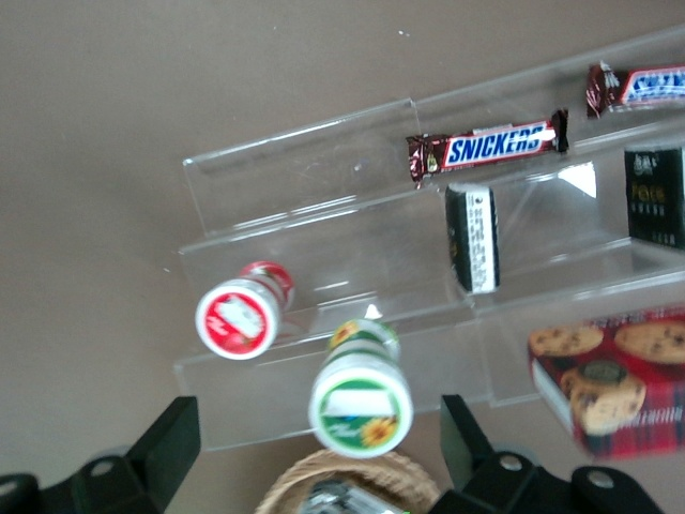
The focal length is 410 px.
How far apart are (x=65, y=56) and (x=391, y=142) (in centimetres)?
34.3

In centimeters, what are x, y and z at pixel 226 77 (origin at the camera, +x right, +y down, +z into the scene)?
(-12.1, -18.1, 41.2)

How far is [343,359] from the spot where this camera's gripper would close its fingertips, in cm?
8.1

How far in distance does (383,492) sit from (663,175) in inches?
16.46

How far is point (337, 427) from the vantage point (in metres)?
0.22

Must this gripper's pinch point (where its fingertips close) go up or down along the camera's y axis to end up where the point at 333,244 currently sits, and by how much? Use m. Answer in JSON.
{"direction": "up", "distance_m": 0.067}

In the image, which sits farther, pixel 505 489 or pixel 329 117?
pixel 329 117

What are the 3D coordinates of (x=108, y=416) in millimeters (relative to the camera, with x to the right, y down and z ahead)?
(-293, 194, 501)

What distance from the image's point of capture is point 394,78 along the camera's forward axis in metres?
0.40

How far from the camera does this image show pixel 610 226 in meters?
0.41

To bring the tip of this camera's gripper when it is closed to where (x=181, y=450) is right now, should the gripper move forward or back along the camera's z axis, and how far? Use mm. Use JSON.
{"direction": "back", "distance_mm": 30}

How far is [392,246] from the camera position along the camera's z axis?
43.6 centimetres

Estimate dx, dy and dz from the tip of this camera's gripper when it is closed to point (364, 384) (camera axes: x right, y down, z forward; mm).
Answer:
(19, 14, 64)

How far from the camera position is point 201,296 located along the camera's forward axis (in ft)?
1.51

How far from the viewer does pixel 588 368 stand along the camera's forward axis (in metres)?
0.24

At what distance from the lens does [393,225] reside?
1.416 ft

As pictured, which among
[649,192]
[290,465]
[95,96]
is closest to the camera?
[649,192]

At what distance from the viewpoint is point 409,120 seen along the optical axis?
0.41 meters

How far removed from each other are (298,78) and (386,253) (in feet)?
0.65

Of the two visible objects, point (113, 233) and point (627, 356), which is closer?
point (627, 356)

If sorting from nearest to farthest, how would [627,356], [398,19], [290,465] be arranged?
[627,356] < [398,19] < [290,465]

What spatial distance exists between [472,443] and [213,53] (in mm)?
426

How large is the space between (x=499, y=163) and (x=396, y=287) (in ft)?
0.54

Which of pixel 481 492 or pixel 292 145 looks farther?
pixel 292 145

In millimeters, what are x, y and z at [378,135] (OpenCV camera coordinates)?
(31, -123, 414)

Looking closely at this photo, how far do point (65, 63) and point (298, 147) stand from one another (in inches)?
9.96

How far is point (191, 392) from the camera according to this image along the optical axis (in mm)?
390
